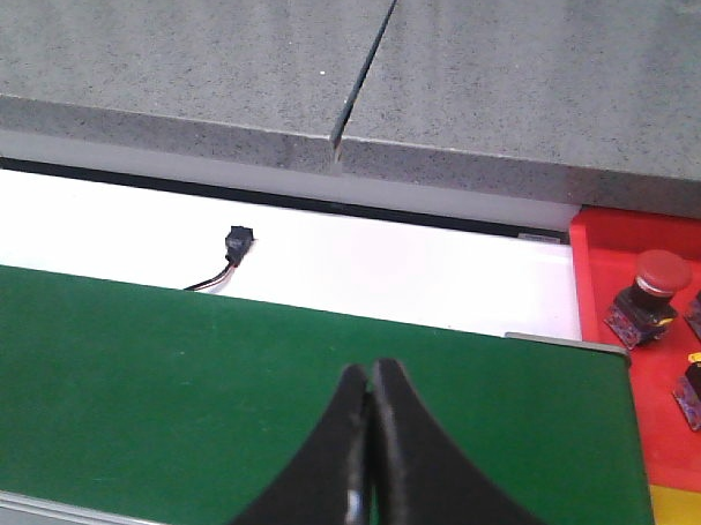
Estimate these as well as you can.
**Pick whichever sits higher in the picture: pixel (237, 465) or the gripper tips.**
the gripper tips

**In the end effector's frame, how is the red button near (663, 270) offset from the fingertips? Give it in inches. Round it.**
right: 8 in, down: 3 in and forward: 11 in

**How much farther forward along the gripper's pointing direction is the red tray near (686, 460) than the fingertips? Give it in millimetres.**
approximately 214 mm

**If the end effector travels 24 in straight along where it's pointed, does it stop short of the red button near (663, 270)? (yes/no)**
no

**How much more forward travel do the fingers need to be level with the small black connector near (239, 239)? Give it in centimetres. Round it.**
approximately 38 cm

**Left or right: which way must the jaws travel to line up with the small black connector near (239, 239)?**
left

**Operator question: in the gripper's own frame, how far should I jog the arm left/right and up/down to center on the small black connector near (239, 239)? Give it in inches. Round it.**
left: 5 in and down: 4 in

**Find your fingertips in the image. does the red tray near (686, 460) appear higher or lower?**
lower

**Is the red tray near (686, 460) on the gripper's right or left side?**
right

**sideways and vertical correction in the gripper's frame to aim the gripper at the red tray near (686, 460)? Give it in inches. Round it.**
right: 8 in and down: 8 in

